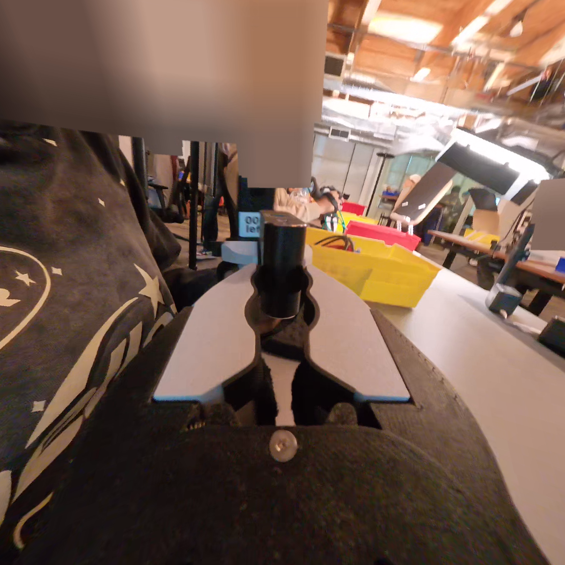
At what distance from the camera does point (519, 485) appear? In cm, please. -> roughly 21.0 centimeters
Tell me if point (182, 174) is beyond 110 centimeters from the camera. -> yep
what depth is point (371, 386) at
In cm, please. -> roughly 6.6 centimeters
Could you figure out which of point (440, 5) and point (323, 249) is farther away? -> point (440, 5)
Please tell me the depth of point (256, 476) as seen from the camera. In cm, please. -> roughly 4.5 centimeters
